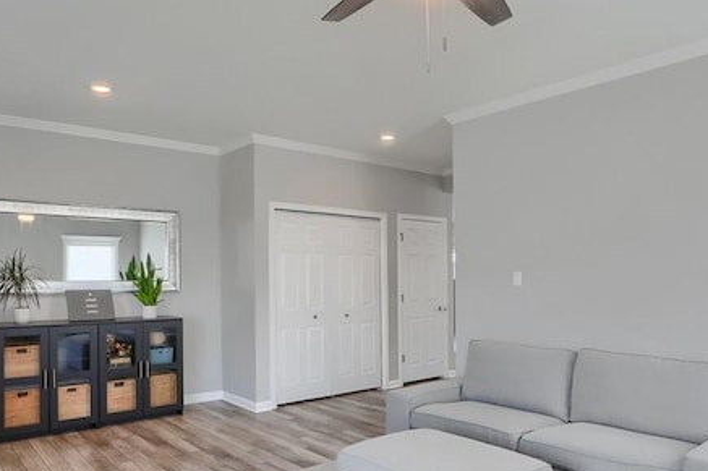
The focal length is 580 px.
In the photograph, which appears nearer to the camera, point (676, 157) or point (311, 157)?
point (676, 157)

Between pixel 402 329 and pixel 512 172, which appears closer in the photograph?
pixel 512 172

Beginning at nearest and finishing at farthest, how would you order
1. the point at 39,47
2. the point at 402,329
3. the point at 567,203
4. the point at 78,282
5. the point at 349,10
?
1. the point at 349,10
2. the point at 39,47
3. the point at 567,203
4. the point at 78,282
5. the point at 402,329

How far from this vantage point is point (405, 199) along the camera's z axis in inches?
263

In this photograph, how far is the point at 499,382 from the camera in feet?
12.7

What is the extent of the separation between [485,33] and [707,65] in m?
1.33

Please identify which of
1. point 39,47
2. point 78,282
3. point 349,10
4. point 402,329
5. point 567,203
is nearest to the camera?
point 349,10

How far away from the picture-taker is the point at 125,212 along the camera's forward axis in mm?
5337

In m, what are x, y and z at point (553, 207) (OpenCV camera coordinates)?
(1.41, -0.19, 4.12)

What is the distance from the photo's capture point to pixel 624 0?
288 centimetres

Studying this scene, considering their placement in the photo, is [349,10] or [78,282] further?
[78,282]

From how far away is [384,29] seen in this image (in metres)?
3.18

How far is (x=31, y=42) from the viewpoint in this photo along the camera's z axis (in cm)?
328

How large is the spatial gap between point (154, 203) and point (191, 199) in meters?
0.38

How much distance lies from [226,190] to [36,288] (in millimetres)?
1941

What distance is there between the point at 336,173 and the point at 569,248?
274 centimetres

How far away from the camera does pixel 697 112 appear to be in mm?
3417

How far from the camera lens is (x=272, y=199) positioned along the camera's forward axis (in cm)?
553

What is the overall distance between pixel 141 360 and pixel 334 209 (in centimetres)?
235

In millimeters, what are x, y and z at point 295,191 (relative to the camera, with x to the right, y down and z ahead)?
(-573, -426, 5702)

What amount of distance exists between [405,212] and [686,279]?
3.58 meters

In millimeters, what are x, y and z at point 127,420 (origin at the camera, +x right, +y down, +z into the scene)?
(-1954, 1593, 4930)

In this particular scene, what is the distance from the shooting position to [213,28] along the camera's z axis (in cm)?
313
